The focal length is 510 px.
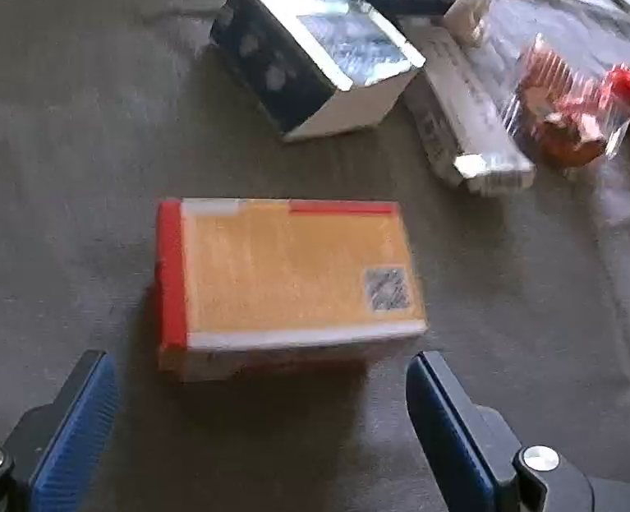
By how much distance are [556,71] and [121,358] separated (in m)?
0.277

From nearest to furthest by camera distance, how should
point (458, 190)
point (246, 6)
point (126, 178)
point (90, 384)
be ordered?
point (90, 384), point (126, 178), point (246, 6), point (458, 190)

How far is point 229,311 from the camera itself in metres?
0.141

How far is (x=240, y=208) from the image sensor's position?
155 mm

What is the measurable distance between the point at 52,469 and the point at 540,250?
248 millimetres

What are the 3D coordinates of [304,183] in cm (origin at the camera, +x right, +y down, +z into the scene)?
(-0.5, -3.2, 22.4)

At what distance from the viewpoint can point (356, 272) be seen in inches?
6.28

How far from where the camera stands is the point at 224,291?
5.64 inches

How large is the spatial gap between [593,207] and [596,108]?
6.4 centimetres

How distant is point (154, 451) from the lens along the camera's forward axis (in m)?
0.157

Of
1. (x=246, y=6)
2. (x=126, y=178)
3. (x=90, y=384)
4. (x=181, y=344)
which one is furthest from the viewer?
(x=246, y=6)

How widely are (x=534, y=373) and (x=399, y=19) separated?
0.209 m

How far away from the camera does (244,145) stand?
0.223 meters

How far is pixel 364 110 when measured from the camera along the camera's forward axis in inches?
9.05

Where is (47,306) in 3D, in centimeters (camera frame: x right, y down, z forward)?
(-9.7, 2.0, 16.6)

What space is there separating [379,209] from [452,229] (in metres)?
0.081

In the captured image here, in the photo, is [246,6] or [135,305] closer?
[135,305]

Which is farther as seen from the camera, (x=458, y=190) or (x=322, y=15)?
(x=458, y=190)

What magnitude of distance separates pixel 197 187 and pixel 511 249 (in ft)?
0.517

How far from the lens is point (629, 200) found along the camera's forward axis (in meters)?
0.302

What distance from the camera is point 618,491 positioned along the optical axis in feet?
0.244

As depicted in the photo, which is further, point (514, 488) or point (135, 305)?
point (135, 305)

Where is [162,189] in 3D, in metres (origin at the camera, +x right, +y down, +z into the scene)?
(-0.063, -0.027, 0.202)
